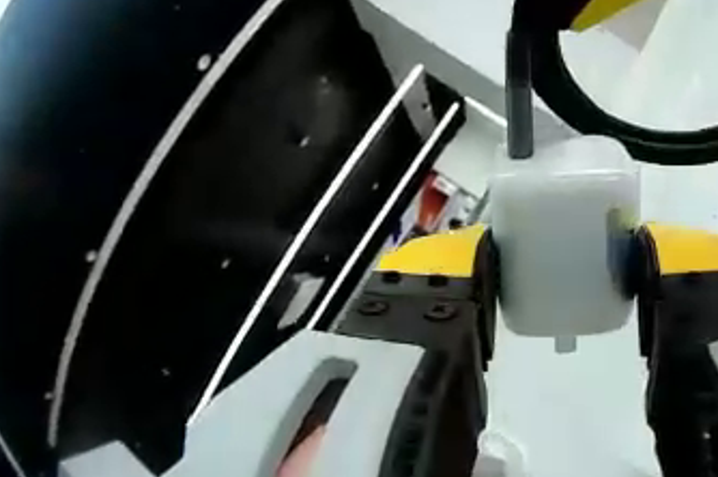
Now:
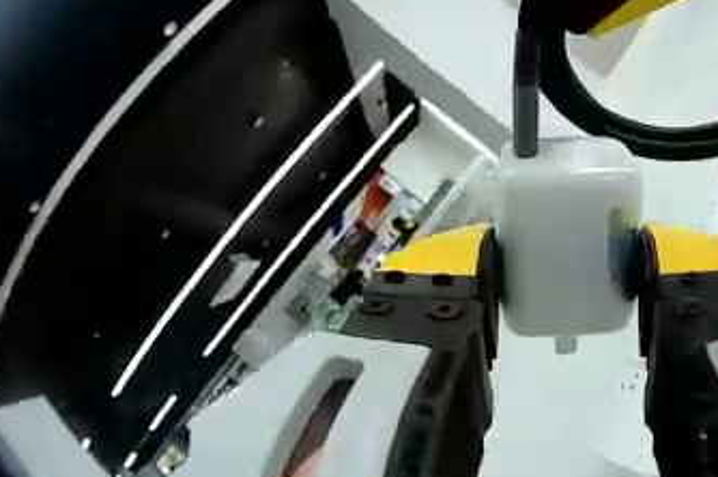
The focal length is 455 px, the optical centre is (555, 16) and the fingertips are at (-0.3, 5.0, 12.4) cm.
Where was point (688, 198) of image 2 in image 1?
[690, 193]
